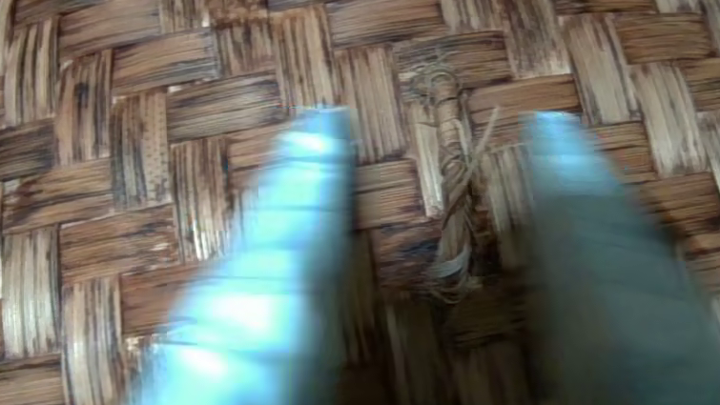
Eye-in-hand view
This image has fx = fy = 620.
What's the camera's distance to pixel column 0, row 68, in millimeters? Leave out the unit.
=> 151
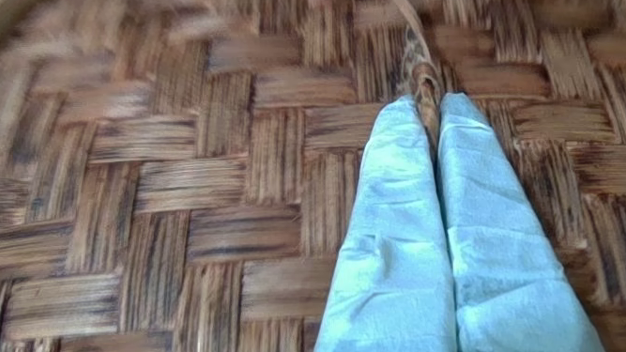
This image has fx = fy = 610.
What's the camera's distance to the lid near column 148, row 210, in millimeters? Leave out the unit.
=> 170
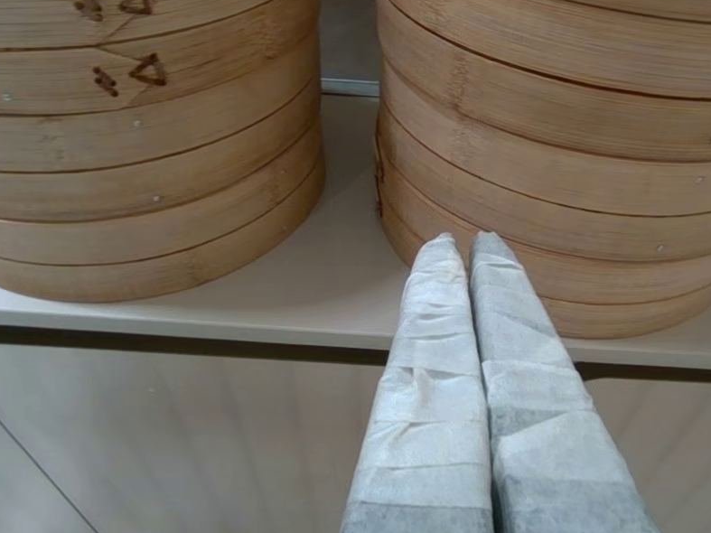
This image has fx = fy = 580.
What's the camera's distance to the counter near column 103, row 313, in millimeters? Leave out the unit.
=> 355
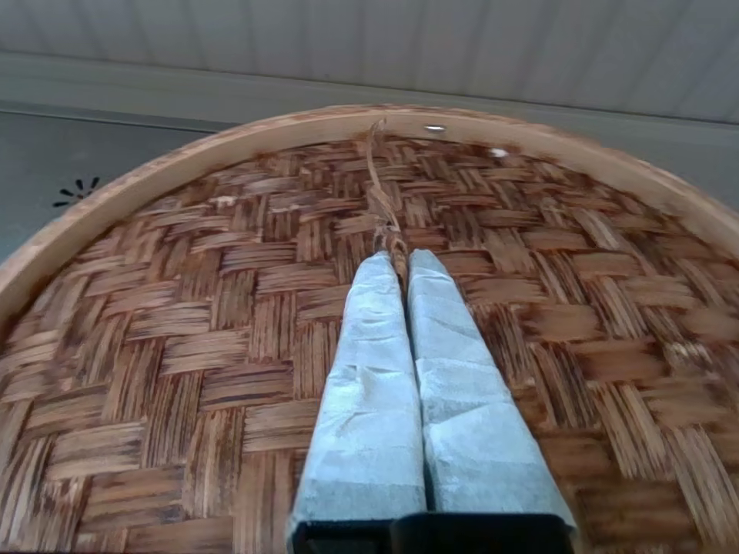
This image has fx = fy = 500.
What's the camera's distance to pixel column 65, row 335, in millimeters? Leave out the unit.
=> 167
